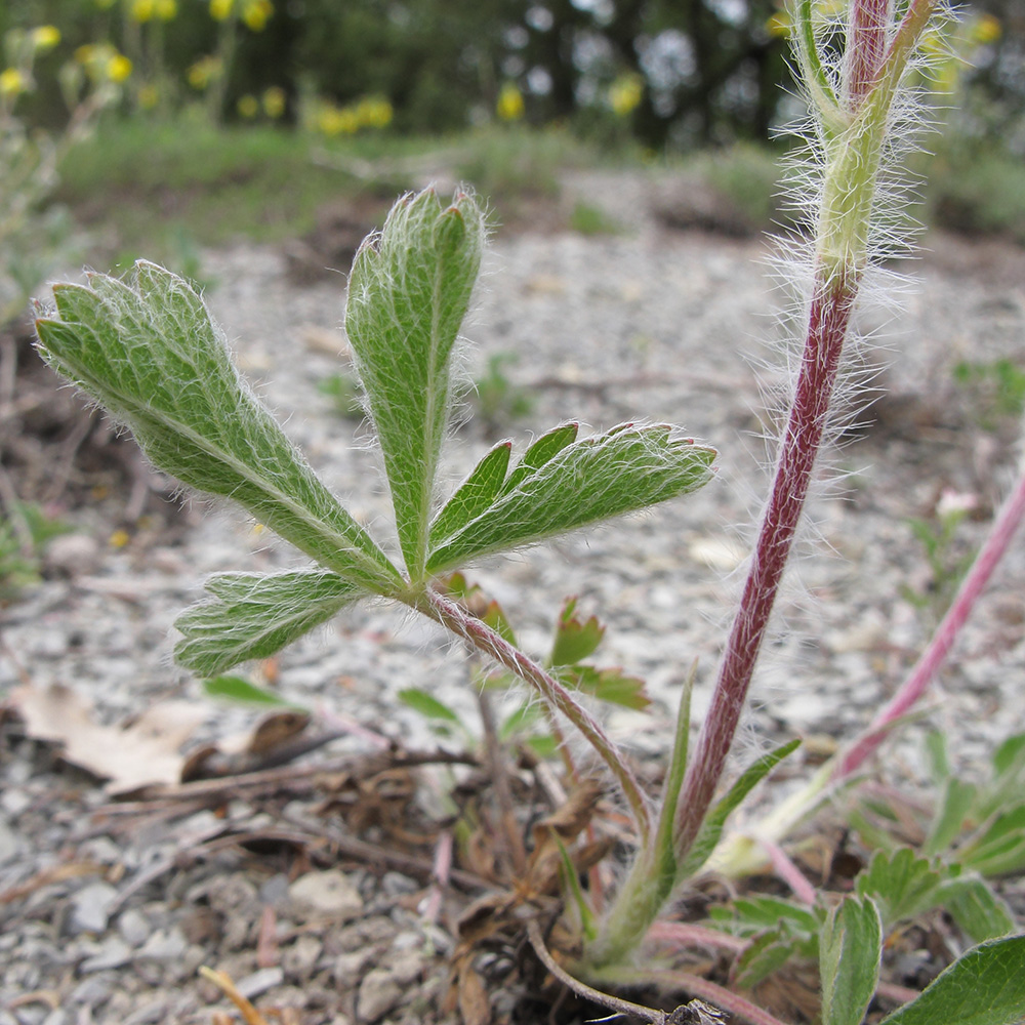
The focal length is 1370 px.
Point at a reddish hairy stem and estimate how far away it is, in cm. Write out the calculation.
Pixel: (769, 549)
Edge pixels: (683, 853), (847, 279)
Apparent span = √((847 − 683)² + (853 − 279)²) = 597 px
Real span ≈ 5.2 cm
Depth = focal length × real span / apparent span = 1370 × 5.2 / 597 = 11.9 cm
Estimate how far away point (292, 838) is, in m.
0.163
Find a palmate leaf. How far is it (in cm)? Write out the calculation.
Pixel: (413, 342)
Edge pixels: (410, 573), (422, 192)
Apparent span = √((422 − 410)² + (573 − 192)²) = 381 px
Real span ≈ 3.1 cm
Depth = focal length × real span / apparent span = 1370 × 3.1 / 381 = 11.1 cm
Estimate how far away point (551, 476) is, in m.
0.113
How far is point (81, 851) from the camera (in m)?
0.167
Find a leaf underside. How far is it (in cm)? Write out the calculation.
Pixel: (199, 409)
Edge pixels: (57, 286), (386, 590)
Apparent span = √((386 − 57)² + (590 − 286)²) = 448 px
Real span ≈ 3.6 cm
Depth = focal length × real span / apparent span = 1370 × 3.6 / 448 = 11.0 cm
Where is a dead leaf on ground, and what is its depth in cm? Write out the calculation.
Pixel: (111, 743)
Edge pixels: (10, 704), (180, 755)
Apparent span = √((180 − 10)² + (755 − 704)²) = 177 px
Real span ≈ 2.4 cm
Depth = focal length × real span / apparent span = 1370 × 2.4 / 177 = 18.6 cm
